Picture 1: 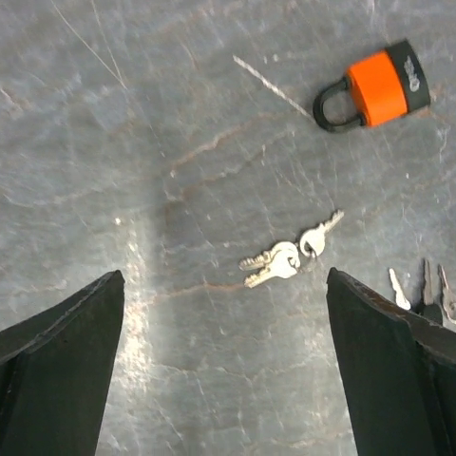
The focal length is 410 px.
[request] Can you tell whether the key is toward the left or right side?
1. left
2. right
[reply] 2
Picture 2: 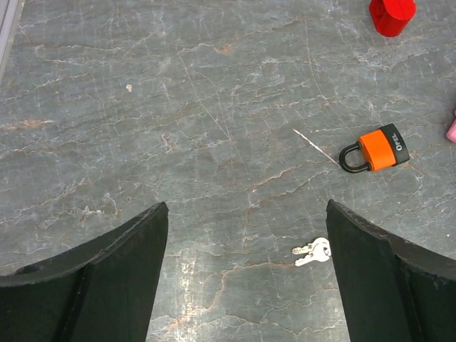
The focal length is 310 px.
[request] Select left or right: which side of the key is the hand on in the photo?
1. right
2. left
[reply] 2
